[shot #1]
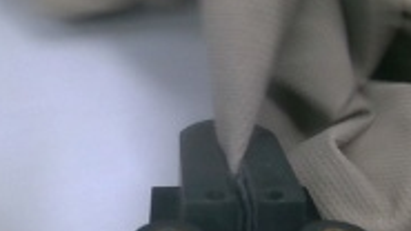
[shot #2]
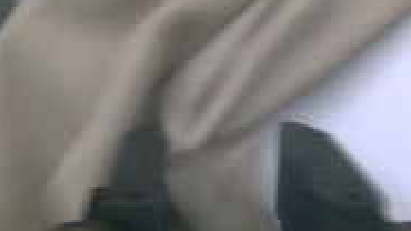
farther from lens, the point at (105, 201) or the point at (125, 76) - the point at (125, 76)
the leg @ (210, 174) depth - 10.8 cm
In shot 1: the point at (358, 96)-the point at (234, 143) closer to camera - the point at (234, 143)
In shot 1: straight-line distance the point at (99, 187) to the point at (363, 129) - 7.5 cm
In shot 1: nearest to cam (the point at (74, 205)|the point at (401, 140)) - the point at (401, 140)
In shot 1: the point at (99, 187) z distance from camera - 14.1 cm
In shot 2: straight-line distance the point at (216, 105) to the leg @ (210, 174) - 1.7 cm
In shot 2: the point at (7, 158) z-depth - 11.6 cm
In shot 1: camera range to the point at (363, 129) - 12.1 cm
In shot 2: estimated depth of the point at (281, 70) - 11.9 cm
